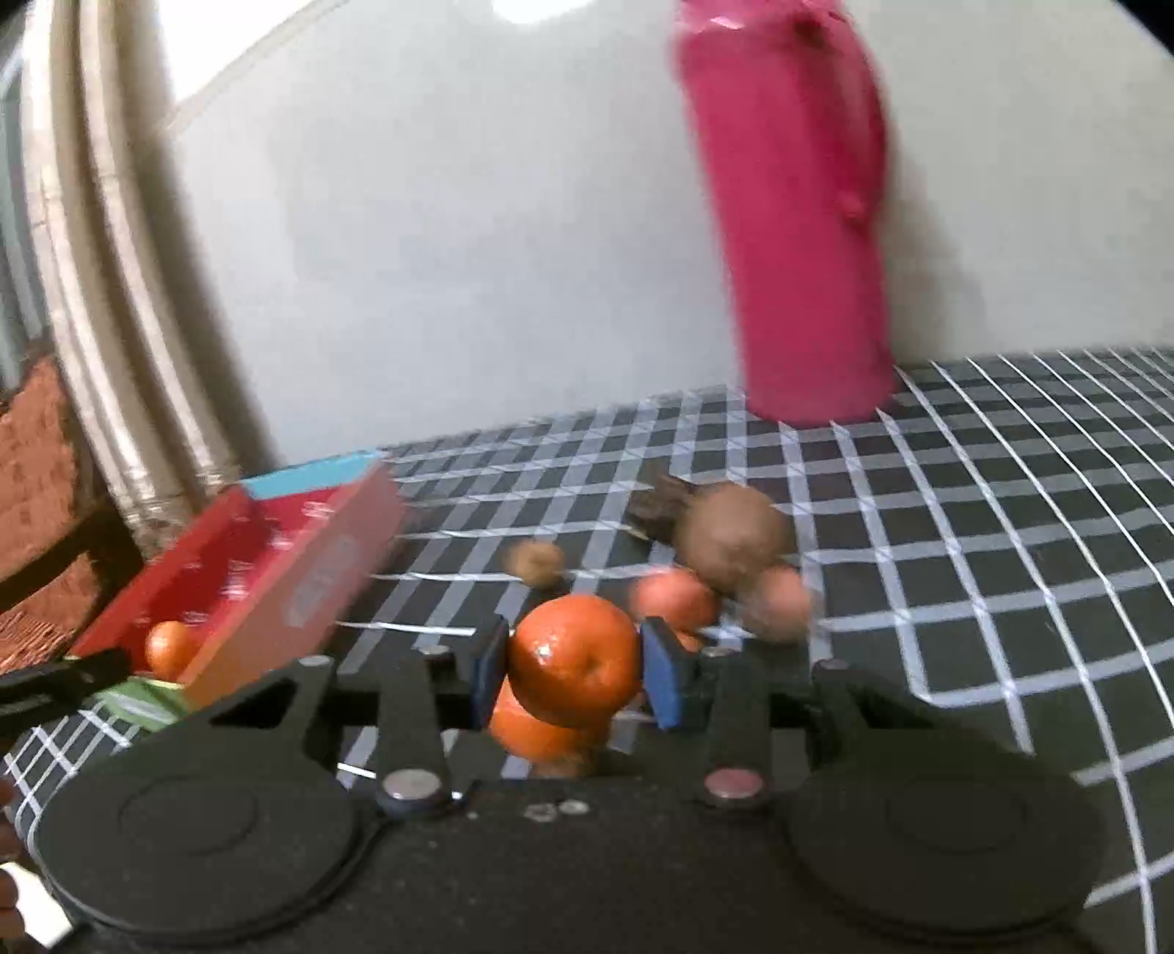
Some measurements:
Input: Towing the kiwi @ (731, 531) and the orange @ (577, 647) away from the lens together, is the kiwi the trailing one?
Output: no
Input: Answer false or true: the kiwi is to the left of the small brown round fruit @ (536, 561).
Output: false
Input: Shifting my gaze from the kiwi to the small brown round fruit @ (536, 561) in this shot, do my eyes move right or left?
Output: left
